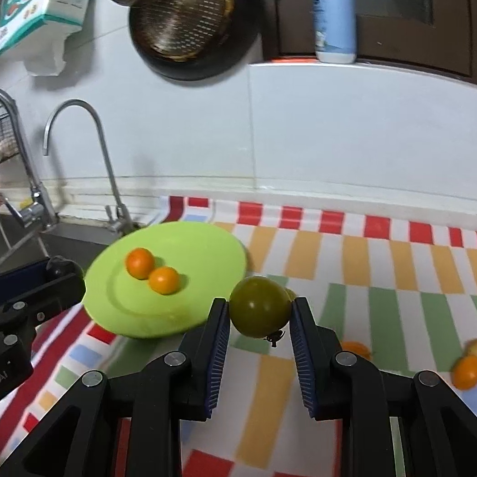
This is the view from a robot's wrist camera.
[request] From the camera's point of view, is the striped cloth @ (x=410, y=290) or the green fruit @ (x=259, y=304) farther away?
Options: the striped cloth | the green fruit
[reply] the striped cloth
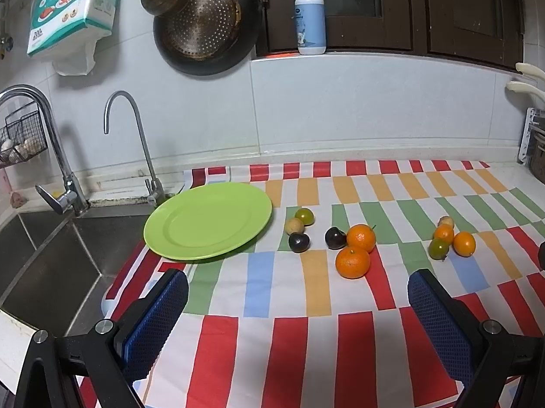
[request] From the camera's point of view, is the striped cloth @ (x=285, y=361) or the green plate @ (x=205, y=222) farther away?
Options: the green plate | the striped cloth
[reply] the green plate
